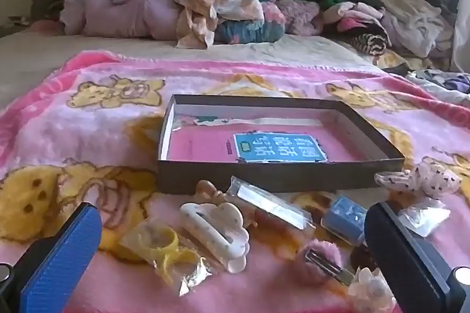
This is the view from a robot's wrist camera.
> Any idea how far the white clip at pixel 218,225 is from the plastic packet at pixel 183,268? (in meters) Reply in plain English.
The white clip at pixel 218,225 and the plastic packet at pixel 183,268 sit about 0.051 m from each other.
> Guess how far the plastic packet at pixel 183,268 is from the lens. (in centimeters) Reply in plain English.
The camera is separated from the plastic packet at pixel 183,268 by 24.1 cm.
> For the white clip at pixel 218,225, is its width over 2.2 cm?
yes
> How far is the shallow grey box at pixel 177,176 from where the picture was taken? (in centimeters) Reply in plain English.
Measured from the camera, the shallow grey box at pixel 177,176 is 33.8 cm away.
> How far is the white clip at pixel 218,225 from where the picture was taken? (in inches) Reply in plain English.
The z-distance from the camera to the white clip at pixel 218,225 is 10.8 in.
